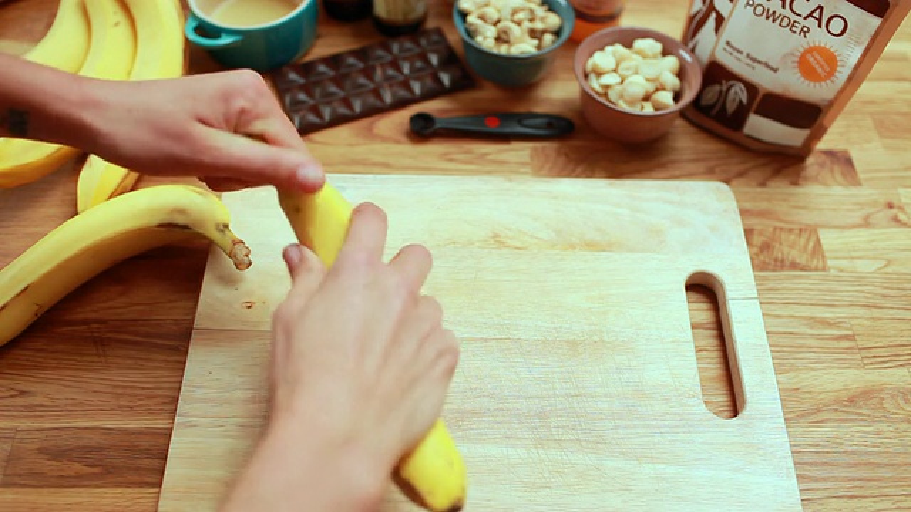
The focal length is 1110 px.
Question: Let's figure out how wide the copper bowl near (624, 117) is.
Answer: roughly 0.095 metres

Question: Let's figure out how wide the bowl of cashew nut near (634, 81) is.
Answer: roughly 0.094 metres

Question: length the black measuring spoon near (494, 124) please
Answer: roughly 0.129 metres

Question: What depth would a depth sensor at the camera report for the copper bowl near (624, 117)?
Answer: roughly 0.827 metres

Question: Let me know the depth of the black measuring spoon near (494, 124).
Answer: roughly 0.864 metres

